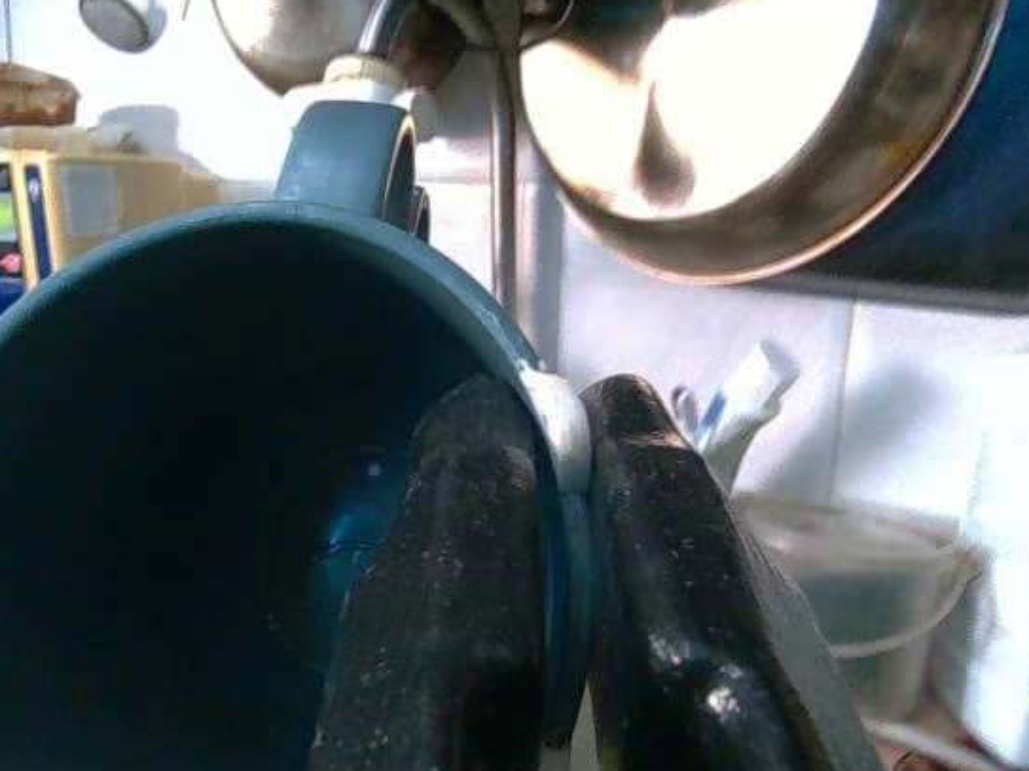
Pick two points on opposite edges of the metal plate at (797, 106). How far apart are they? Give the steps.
Real size ≈ 23.1 cm
Opposite edges: (525, 106), (965, 106)
Size in pixels = 965 - 525 = 440 px
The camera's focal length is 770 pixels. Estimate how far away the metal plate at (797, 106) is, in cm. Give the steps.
Depth = focal length * real size / size in pixels = 770 * 23.1 / 440 = 40.4 cm
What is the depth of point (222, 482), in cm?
14.7
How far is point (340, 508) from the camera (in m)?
0.16
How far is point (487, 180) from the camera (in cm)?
54.1
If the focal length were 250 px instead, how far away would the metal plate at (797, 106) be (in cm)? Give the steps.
Depth = focal length * real size / size in pixels = 250 * 23.1 / 440 = 13.1 cm
